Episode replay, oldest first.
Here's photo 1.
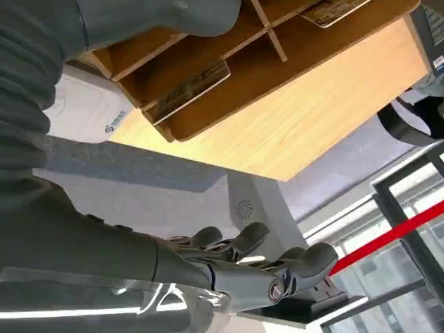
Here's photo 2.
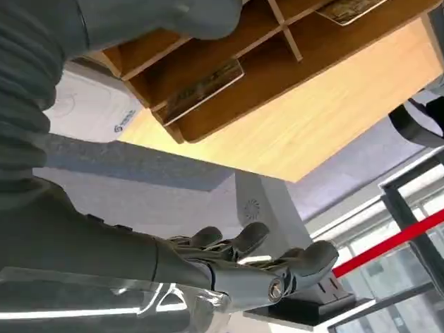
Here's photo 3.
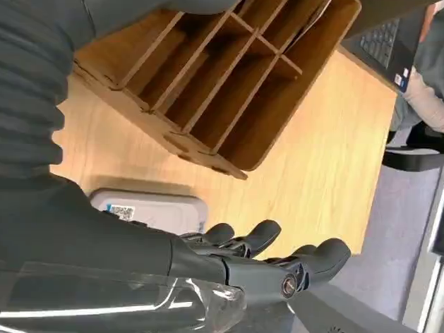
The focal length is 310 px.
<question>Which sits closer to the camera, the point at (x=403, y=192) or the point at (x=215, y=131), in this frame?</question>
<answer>the point at (x=215, y=131)</answer>
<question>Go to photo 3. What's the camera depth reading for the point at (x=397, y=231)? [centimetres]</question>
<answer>216.6 cm</answer>
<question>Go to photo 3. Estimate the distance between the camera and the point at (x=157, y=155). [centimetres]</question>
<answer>33.1 cm</answer>
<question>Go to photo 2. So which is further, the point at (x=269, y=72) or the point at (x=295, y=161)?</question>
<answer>the point at (x=295, y=161)</answer>
